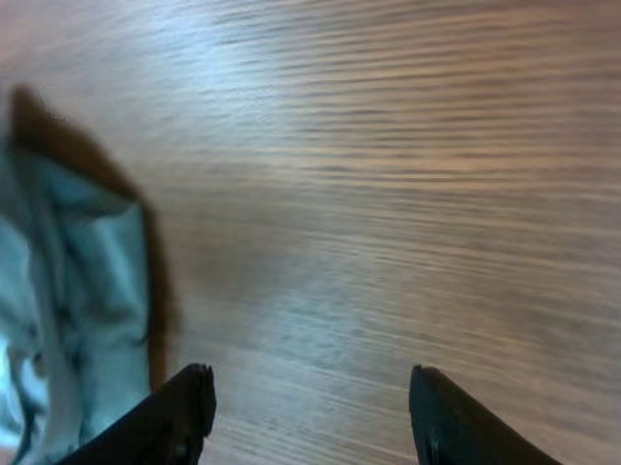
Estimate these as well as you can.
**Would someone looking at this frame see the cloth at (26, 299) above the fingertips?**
yes

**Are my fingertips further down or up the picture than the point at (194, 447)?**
up

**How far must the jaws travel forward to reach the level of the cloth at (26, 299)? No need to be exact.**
~78 mm

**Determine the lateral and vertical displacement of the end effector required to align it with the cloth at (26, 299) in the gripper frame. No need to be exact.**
left 123 mm, down 30 mm

